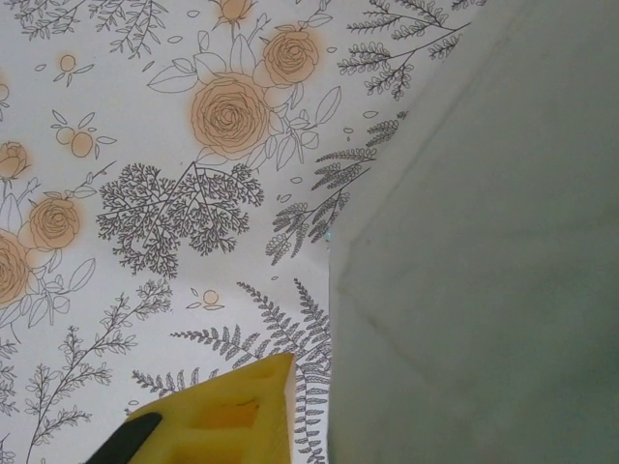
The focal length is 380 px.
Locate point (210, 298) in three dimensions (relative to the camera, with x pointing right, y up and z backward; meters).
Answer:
(-0.051, -0.033, -0.188)

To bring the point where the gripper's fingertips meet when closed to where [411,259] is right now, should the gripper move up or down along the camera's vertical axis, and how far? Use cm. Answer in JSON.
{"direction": "up", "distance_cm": 2.2}

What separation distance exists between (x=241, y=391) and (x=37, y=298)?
0.177 m

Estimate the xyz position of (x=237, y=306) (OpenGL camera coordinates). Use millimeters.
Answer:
(-37, -37, -187)

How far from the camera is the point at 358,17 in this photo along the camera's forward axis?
18.2cm

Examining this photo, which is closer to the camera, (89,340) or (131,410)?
(131,410)

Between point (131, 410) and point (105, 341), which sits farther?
point (105, 341)

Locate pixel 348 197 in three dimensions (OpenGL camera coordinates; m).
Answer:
(0.017, 0.017, -0.183)

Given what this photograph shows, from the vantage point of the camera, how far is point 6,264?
194 mm

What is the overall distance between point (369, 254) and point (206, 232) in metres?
0.081

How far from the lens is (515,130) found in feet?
0.539

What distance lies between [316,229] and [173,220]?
2.83 inches

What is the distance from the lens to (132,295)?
0.190 metres

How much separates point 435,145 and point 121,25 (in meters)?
0.168

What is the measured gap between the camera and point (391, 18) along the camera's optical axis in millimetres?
181

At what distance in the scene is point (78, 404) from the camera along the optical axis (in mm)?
193

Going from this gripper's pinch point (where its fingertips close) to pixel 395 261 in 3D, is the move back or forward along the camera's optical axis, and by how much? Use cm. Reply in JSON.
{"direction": "forward", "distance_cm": 7.8}

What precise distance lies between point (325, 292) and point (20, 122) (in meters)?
0.180

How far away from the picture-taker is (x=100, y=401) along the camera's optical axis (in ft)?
0.630

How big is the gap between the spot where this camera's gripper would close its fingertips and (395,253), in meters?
0.090

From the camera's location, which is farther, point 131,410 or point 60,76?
point 60,76

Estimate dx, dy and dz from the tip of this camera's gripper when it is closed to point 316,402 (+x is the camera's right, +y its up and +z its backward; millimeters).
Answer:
(0, -50, -92)

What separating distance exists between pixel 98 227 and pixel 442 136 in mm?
177

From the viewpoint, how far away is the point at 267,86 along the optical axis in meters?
0.185

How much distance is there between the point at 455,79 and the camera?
0.589 ft
